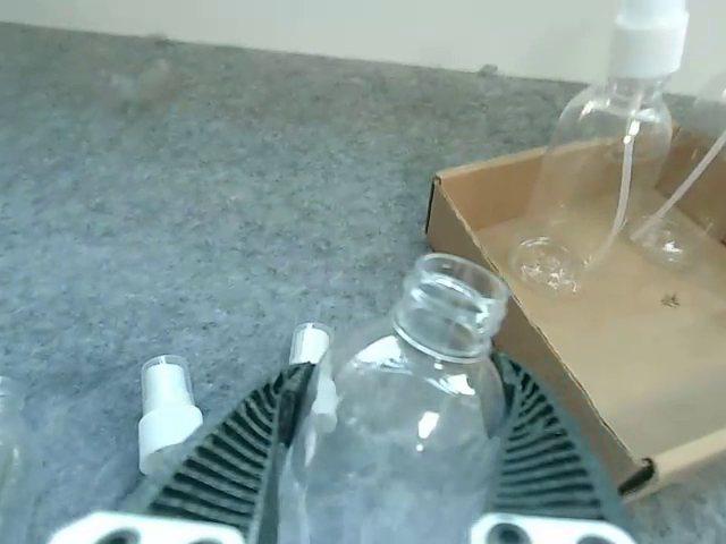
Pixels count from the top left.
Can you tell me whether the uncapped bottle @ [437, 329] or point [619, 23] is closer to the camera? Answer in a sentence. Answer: The uncapped bottle @ [437, 329] sits closer.
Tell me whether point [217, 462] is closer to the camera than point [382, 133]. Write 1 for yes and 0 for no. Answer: 1
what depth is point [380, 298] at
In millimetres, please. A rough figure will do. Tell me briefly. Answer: Maybe 241mm.
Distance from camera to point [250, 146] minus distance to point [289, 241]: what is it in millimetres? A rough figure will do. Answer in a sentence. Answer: Point [250, 146] is farther by 57mm.
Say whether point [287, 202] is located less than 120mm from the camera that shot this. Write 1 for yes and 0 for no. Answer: 0
